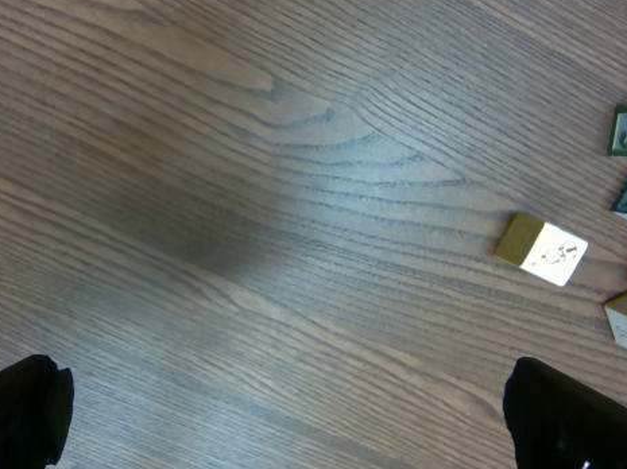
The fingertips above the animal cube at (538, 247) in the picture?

no

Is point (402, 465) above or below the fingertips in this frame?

below

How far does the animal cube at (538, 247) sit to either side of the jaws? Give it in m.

right by 0.154 m

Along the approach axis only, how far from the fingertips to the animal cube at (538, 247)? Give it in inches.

5.9 in

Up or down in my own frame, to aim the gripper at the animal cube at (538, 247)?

down

